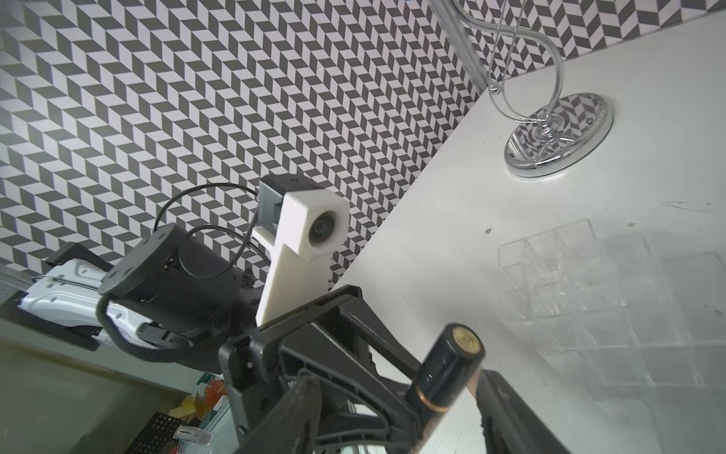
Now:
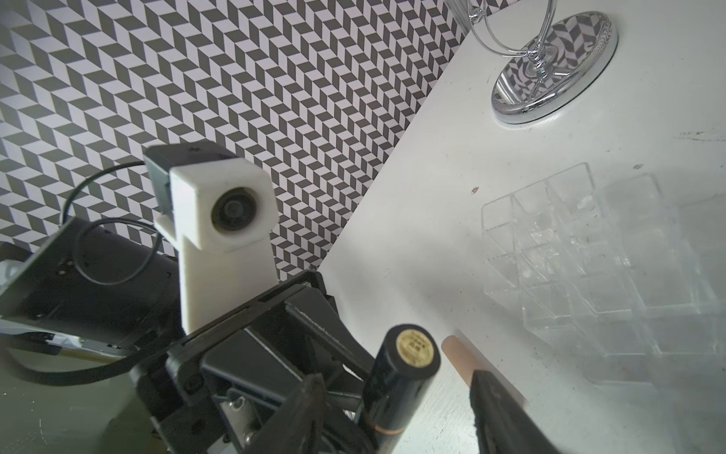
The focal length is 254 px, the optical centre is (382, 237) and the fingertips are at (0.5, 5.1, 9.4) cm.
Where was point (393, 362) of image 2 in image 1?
[452, 346]
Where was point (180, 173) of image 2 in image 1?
[294, 197]
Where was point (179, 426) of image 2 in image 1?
[253, 400]
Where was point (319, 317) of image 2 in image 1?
[368, 322]
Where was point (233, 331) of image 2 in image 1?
[302, 324]
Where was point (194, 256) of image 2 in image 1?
[286, 259]
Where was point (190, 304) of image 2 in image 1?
[269, 299]
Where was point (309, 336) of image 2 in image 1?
[357, 337]
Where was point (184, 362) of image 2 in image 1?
[267, 344]
